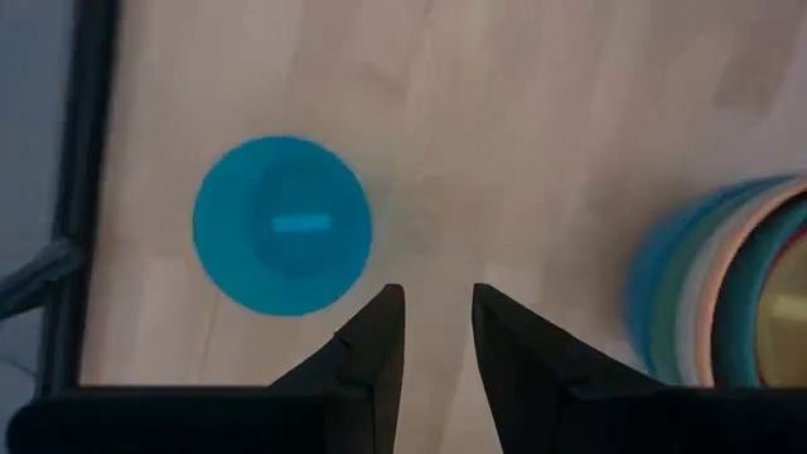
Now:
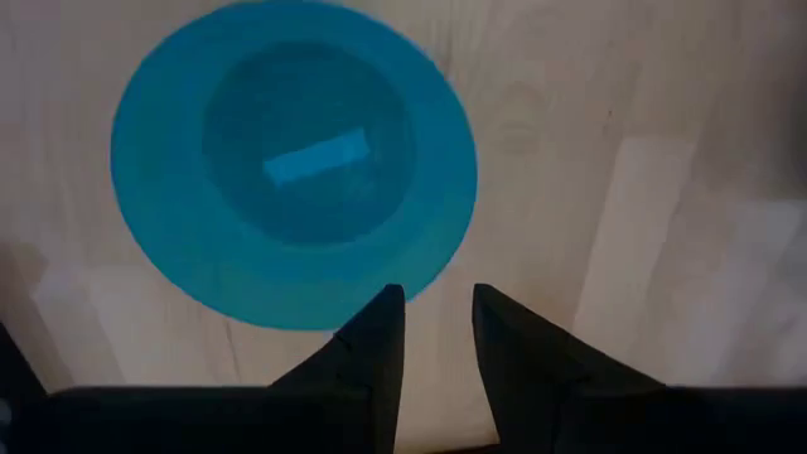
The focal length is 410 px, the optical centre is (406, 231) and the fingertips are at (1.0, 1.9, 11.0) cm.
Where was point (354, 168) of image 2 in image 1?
[318, 233]
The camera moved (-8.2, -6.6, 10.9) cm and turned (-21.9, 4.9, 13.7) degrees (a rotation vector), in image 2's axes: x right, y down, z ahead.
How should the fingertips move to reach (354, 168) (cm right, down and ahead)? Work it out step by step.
Same point in image 1: (318, 233)
Lens distortion: small
Without the rotation = (318, 233) rotated by (21.9, -4.9, -13.7) degrees = (257, 96)
Shift in x = 257 − 354 = -97 px
Pixels from centre = 257 − 406 = -149 px
Depth = (focal length × move right − pixels from centre × move ahead) ÷ shift = (410 × (-8.2) − (-149) × 10.9) ÷ (-97) = (-3362 − (-1624.1)) ÷ (-97) = -1737.9 ÷ (-97) = 17.9 cm
Right of the camera = (x − centre x) × depth ÷ focal length = (354 − 406) × 17.9 ÷ 410 = -2.3 cm
Down from the camera = (y − centre y) × depth ÷ focal length = (168 − 231) × 17.9 ÷ 410 = -2.8 cm
Offset = (right, down, depth) − fingertips = (-2.3, -2.8, 17.9) − (1.0, 1.9, 11.0) = (-3.3, -4.7, 6.9) cm
Between the fingers? no
